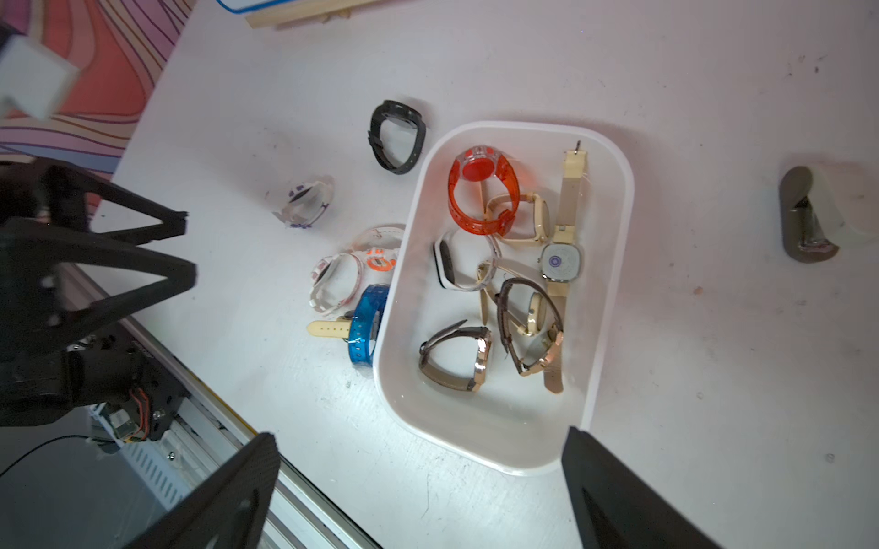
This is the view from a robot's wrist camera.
> How far do I need to slide sideways to line up with the white storage box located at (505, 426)?
[1] right by 68 millimetres [2] left by 68 millimetres
[1] right by 68 millimetres
> How distant is the blue watch from the gripper fingertips?
[1] 378 millimetres [2] 192 millimetres
[2] 192 millimetres
